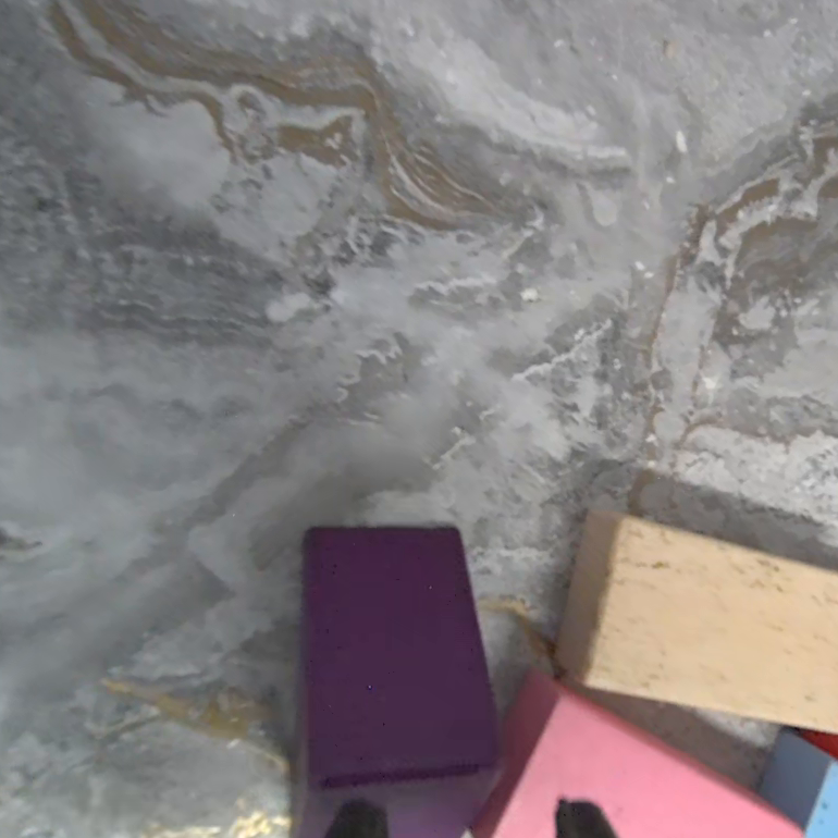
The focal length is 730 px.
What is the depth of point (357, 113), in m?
0.130
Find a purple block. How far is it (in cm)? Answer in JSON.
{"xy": [398, 710], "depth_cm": 11.0}
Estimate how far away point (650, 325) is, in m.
0.147
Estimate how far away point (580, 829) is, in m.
0.089
